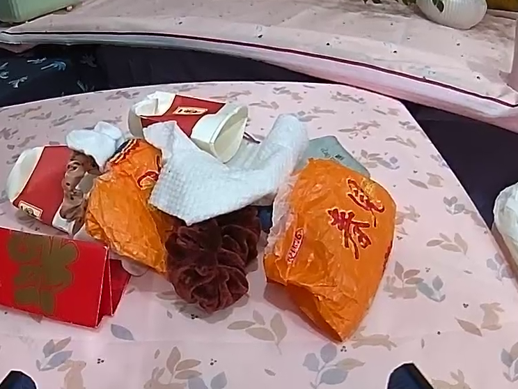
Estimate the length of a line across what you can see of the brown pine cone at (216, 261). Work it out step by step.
True size ≈ 5.2 cm
Edges: (208, 220), (225, 308)
Size in the image = √((225 − 208)² + (308 − 220)²) = 90 px
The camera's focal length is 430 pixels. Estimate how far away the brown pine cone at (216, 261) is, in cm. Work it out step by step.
Depth = focal length × true size / size in the image = 430 × 5.2 / 90 = 24.8 cm
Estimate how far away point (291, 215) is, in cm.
25.9
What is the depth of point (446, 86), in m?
0.45
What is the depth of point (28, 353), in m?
0.24
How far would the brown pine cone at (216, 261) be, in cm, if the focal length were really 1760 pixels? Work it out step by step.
Depth = focal length × true size / size in the image = 1760 × 5.2 / 90 = 101.7 cm
